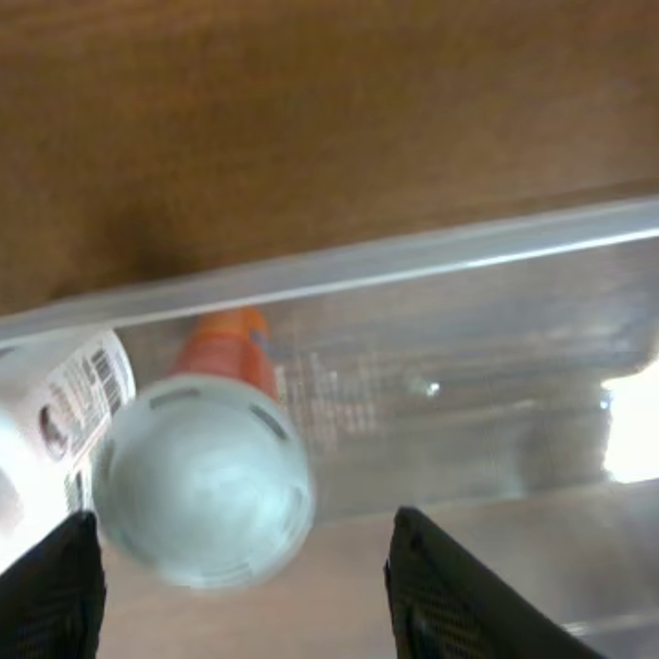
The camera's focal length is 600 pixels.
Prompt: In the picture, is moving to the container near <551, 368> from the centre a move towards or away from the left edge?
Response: Away from.

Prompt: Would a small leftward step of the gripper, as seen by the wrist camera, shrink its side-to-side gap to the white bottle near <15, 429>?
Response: Yes.

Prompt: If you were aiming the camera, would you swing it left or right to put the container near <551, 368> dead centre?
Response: Right.

